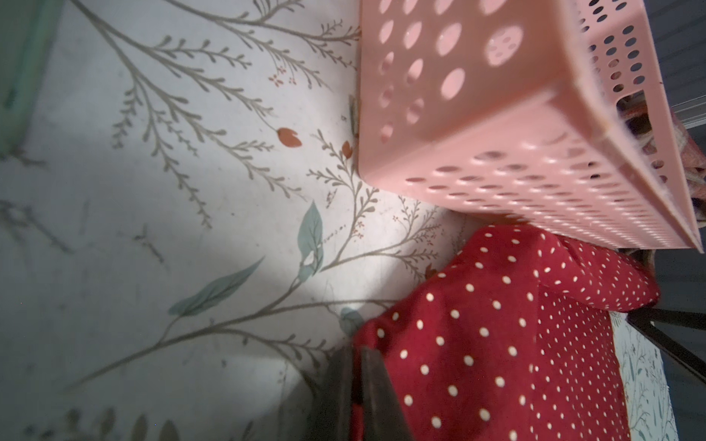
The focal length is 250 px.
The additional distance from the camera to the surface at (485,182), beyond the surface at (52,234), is 4.3 cm.
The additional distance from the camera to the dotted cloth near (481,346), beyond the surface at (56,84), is 3.5 cm.
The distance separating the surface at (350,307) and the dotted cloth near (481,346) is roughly 5.3 cm.
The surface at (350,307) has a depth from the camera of 10.6 cm.
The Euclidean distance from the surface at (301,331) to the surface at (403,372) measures 4.1 cm.
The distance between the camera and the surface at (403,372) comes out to 9.6 cm.
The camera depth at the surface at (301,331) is 9.2 cm.
